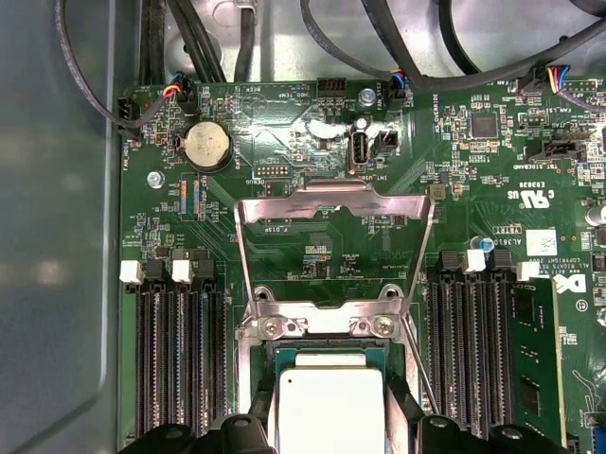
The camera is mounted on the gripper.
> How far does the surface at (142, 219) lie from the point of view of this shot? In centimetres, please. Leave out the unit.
16.5
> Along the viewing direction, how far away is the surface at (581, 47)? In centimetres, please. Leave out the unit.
18.0
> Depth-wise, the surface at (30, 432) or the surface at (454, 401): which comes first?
surface at (30, 432)
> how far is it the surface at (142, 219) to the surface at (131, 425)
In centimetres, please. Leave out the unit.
8.7
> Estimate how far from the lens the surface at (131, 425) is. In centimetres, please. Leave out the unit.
15.6
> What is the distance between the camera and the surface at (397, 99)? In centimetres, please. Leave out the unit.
15.6
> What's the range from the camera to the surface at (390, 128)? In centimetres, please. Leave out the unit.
16.6
